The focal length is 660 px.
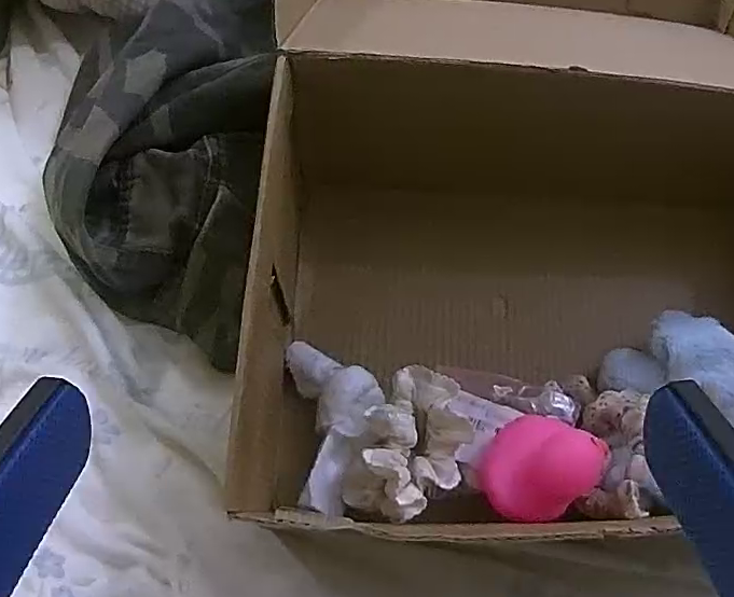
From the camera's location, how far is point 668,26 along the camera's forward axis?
38.1 centimetres

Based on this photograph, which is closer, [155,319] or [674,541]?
[674,541]

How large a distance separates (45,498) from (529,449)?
0.202m

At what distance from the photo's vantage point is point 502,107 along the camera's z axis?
280 millimetres

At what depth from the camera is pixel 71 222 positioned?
307 mm

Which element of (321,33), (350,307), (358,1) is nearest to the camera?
(321,33)

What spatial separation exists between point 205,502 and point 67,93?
1.061 feet

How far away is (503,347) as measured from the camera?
1.057ft

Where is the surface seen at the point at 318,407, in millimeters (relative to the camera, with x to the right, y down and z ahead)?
(-22, 51, 308)

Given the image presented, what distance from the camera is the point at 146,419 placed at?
29.9 centimetres

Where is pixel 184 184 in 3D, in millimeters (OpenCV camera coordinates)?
(-92, -56, 324)

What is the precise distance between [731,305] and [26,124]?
0.474m

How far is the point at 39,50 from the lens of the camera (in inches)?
18.36

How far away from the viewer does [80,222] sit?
12.04 inches

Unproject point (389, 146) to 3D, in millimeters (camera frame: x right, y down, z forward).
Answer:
(11, -74, 316)

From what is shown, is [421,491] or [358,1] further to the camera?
[358,1]

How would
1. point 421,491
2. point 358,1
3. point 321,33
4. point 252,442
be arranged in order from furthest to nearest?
point 358,1, point 321,33, point 421,491, point 252,442

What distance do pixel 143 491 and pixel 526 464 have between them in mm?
166

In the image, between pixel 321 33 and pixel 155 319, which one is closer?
pixel 321 33

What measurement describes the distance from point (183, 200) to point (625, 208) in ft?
0.786

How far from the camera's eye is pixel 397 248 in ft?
1.119

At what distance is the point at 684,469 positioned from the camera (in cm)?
9.9

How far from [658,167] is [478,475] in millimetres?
183
